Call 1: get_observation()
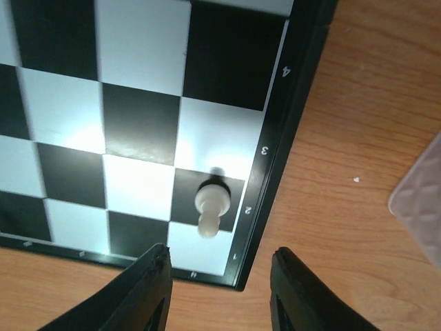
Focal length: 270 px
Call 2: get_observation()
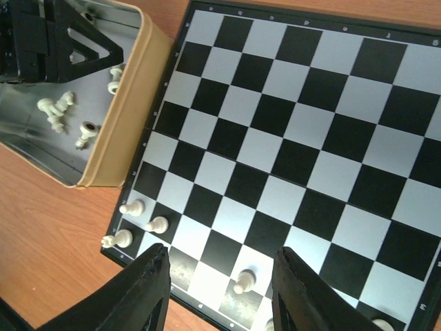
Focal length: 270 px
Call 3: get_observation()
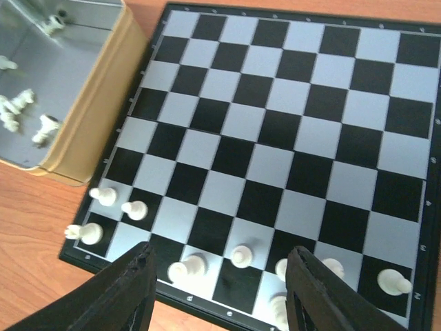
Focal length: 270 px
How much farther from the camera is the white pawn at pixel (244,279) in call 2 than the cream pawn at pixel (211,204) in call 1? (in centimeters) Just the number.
10.3
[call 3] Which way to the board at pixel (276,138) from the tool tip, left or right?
right
